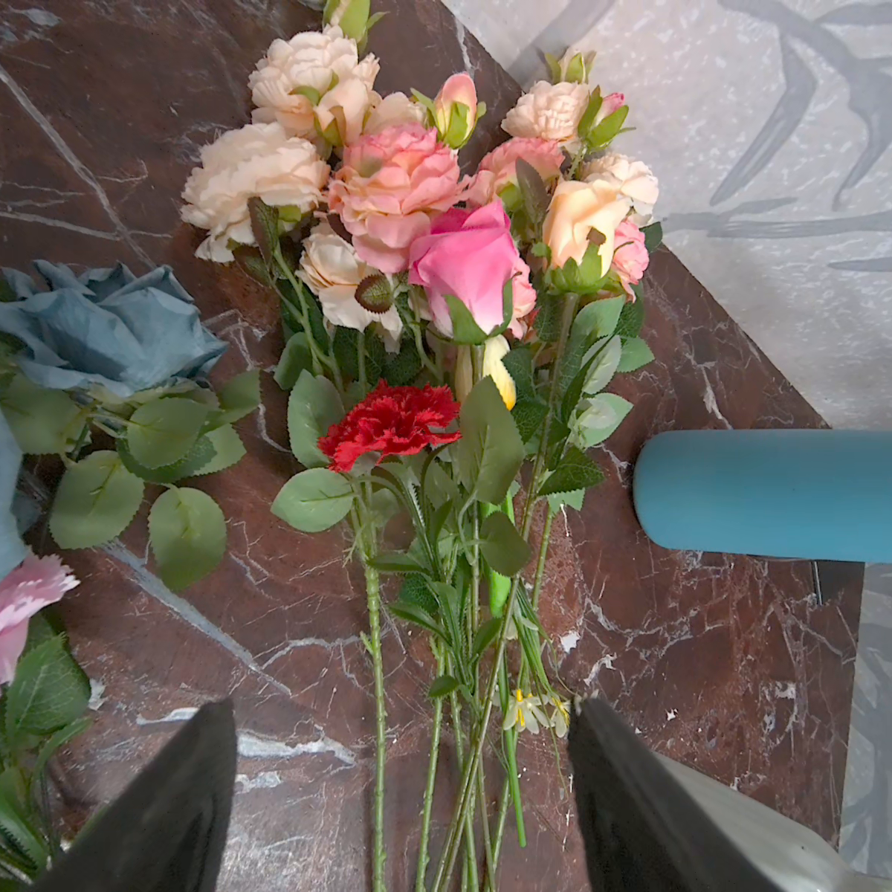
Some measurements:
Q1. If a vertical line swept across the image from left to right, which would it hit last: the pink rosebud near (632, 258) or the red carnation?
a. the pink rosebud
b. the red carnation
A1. a

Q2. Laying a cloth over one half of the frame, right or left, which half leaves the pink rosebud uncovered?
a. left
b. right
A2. a

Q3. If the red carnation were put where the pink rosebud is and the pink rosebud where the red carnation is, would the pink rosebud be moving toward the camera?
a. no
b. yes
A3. b

